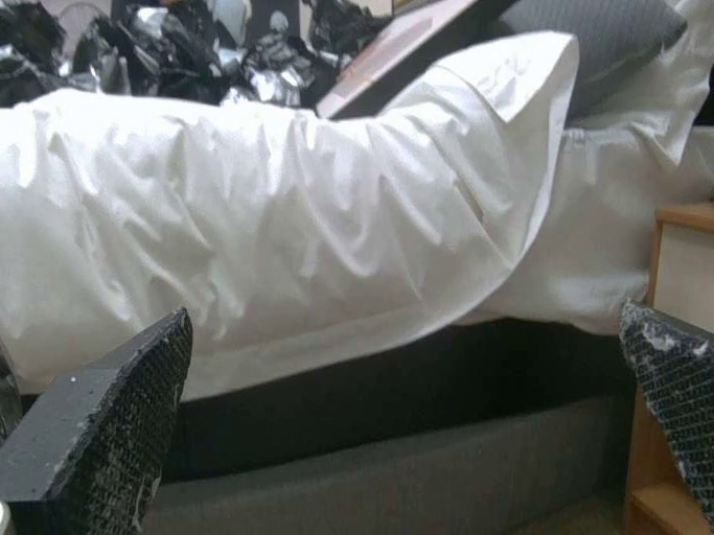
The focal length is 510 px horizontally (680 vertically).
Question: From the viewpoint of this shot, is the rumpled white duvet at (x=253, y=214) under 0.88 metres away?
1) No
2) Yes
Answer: 2) Yes

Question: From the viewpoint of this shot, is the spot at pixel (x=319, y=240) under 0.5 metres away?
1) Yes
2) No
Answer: 2) No

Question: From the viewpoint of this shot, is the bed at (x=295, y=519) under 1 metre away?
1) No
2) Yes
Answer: 2) Yes

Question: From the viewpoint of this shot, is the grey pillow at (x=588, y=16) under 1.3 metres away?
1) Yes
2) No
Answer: 1) Yes

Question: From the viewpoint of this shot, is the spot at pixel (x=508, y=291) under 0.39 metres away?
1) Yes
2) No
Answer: 2) No

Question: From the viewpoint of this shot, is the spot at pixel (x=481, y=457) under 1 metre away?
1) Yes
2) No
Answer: 1) Yes

